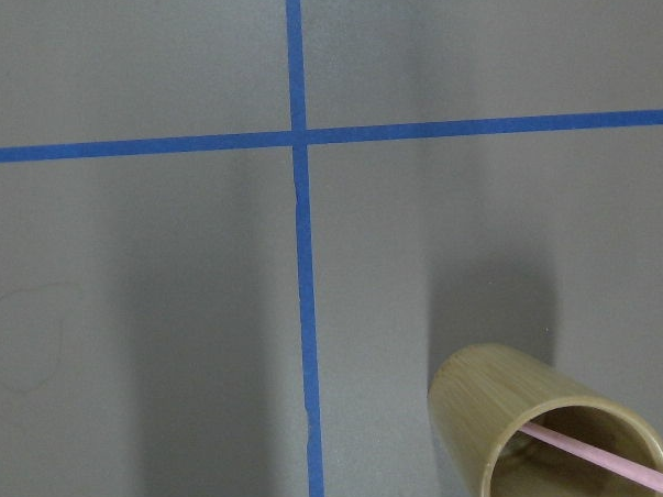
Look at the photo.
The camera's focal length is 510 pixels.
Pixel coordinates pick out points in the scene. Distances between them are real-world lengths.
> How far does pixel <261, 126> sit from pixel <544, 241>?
20.2 cm
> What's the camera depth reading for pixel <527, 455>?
31.3 cm
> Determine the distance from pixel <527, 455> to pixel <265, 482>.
17.0 cm
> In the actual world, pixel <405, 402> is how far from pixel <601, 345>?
13.5 cm
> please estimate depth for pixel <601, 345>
33.6 cm
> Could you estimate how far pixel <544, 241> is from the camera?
33.6 cm
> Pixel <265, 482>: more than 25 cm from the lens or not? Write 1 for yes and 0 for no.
1
